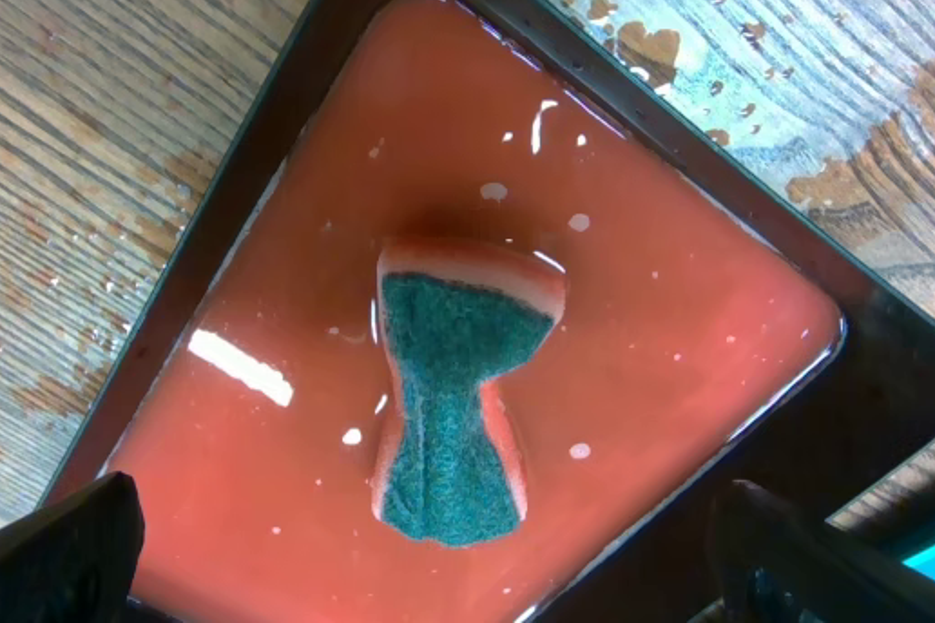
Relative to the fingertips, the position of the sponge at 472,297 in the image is higher.
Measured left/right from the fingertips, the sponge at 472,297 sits 1.2 centimetres to the right.
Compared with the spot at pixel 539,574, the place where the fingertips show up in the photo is higher.
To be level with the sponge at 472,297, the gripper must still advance 6.7 centimetres.
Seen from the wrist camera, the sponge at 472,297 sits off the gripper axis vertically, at 0.5 centimetres up.
